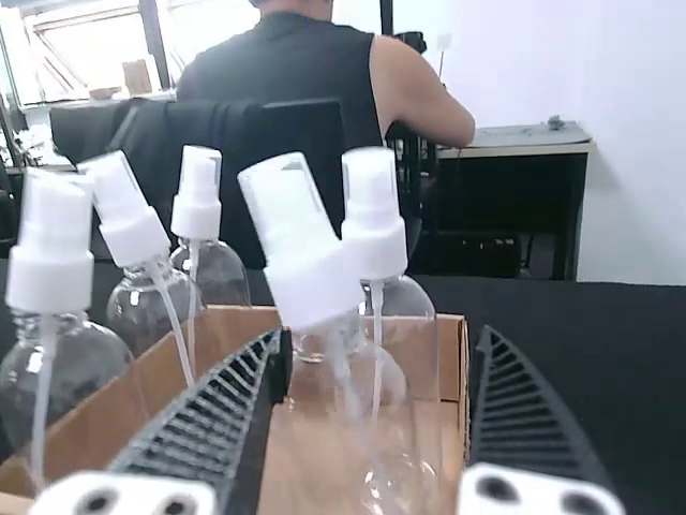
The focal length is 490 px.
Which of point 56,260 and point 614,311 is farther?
point 614,311

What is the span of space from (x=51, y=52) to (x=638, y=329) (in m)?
2.509

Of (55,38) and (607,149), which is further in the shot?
(55,38)

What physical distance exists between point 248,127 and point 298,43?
0.237m

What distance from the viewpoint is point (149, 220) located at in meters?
0.195

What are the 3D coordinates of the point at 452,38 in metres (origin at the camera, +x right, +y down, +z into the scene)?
(0.406, -0.751, 1.706)

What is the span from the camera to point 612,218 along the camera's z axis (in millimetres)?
1530

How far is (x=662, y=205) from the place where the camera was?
1403mm

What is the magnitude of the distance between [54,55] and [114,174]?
95.38 inches

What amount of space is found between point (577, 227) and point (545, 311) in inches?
53.86

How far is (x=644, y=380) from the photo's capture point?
0.264 meters

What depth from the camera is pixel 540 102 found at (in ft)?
5.330

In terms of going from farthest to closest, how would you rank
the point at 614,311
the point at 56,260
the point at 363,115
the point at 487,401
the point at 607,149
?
the point at 607,149 > the point at 363,115 > the point at 614,311 > the point at 56,260 > the point at 487,401

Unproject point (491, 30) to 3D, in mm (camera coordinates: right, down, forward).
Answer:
(520, -748, 1644)

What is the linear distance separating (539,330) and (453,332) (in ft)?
0.345

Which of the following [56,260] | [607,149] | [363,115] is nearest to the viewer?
[56,260]

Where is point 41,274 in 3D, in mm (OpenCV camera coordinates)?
(-91, 7, 151)

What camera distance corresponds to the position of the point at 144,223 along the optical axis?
7.60 inches

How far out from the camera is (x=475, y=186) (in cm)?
158.1

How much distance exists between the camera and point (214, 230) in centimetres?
23.5

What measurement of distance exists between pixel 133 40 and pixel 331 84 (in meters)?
1.622

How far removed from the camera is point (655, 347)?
0.290 metres

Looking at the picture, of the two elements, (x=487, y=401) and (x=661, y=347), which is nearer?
(x=487, y=401)
